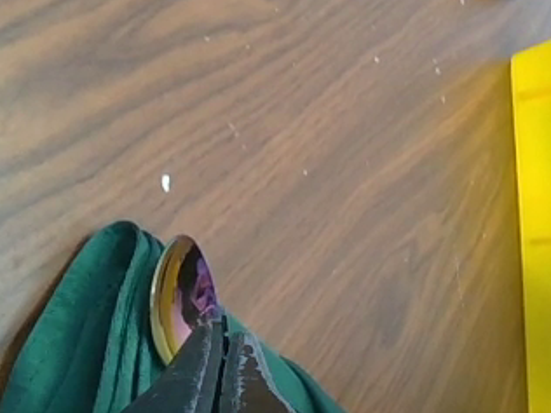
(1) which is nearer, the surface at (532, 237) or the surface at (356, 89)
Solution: The surface at (356, 89).
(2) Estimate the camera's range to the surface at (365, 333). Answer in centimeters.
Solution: Around 33.2 centimeters.
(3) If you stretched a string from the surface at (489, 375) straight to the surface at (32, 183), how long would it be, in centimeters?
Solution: Around 33.6 centimeters.
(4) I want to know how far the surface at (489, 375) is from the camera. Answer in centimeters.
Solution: Around 43.8 centimeters.
